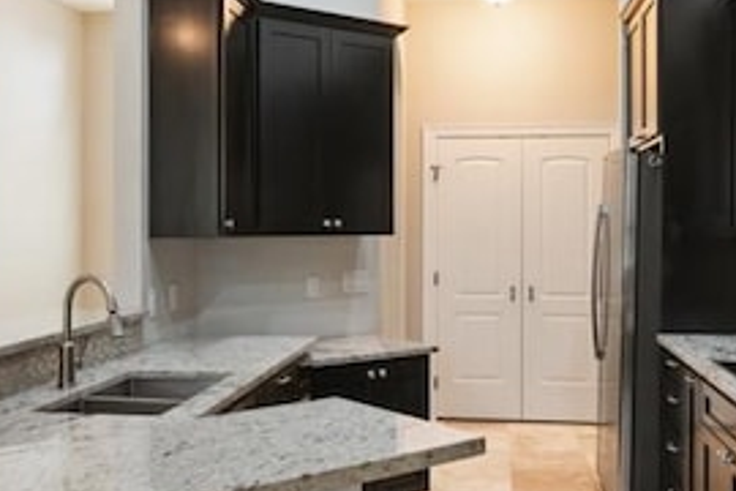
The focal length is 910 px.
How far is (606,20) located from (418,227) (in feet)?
6.61

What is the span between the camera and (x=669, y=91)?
410cm

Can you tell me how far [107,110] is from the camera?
9.05 metres

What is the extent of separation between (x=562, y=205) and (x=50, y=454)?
5468 millimetres

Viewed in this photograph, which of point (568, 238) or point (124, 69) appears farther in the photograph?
point (568, 238)

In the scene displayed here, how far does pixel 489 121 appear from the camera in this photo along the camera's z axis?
6597 millimetres

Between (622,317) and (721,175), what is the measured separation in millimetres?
792

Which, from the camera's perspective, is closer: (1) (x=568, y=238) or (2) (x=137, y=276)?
(2) (x=137, y=276)

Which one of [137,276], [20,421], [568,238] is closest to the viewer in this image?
[20,421]

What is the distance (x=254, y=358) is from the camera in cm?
370

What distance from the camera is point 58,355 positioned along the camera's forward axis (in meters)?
2.98

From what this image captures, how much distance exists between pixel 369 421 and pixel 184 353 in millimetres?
2309

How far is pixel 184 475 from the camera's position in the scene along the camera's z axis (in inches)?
51.0

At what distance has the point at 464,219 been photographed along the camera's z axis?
260 inches

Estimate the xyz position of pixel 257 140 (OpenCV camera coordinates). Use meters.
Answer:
(-0.52, -0.50, 4.27)

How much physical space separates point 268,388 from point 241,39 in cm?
165

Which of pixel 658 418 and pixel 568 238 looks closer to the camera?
pixel 658 418

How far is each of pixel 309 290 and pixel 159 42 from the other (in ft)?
5.22

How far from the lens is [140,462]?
1.37m

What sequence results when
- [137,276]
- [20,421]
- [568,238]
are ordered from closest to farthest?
[20,421]
[137,276]
[568,238]

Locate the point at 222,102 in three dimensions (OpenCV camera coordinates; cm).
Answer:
(-63, -62, 392)

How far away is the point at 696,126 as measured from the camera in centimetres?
408

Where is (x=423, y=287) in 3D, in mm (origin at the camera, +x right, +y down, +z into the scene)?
(408, 303, 6648)
